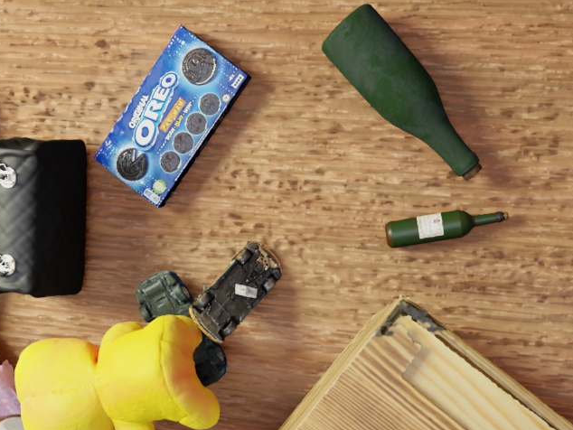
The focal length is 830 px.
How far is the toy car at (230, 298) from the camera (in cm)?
78.3
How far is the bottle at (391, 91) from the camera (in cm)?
72.1
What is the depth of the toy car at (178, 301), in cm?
80.7
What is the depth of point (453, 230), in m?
0.731
